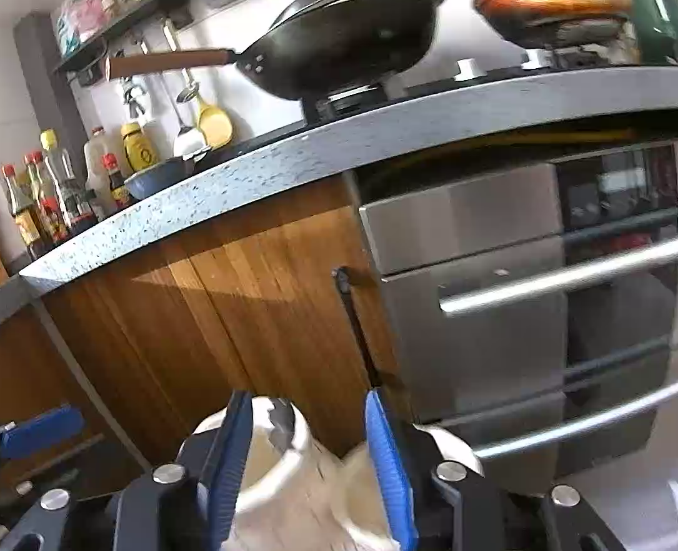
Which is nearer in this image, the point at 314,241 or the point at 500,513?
the point at 500,513

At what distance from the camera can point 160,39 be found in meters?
0.75

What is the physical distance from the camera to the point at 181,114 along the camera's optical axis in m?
0.85

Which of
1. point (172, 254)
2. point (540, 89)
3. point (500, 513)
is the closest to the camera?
point (500, 513)

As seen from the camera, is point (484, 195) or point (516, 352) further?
point (516, 352)

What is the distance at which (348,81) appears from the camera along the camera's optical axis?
52.6cm

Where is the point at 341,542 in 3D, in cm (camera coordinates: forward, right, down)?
(17.0, 0.4, 14.2)

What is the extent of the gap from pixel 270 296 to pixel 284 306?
0.061 feet

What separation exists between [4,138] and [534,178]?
43.93 inches

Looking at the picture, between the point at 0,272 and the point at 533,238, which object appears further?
the point at 0,272

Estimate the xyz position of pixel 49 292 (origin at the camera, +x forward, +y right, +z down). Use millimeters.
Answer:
(434, -409, 15)

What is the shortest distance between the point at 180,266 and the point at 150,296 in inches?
2.48

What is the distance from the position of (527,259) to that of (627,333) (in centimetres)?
19.8

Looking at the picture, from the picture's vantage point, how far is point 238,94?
2.752ft

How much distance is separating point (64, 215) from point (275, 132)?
51.2 cm

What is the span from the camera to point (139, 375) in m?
0.47

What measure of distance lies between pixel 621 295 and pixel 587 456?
0.28m

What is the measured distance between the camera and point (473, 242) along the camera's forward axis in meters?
0.37

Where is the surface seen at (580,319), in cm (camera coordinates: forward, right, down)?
(39.1, 28.8, 4.5)

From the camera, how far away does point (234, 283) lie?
407 millimetres

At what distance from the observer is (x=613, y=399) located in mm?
427

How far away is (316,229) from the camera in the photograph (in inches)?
14.87

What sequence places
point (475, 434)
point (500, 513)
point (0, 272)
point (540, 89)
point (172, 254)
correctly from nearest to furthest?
point (500, 513)
point (540, 89)
point (172, 254)
point (475, 434)
point (0, 272)
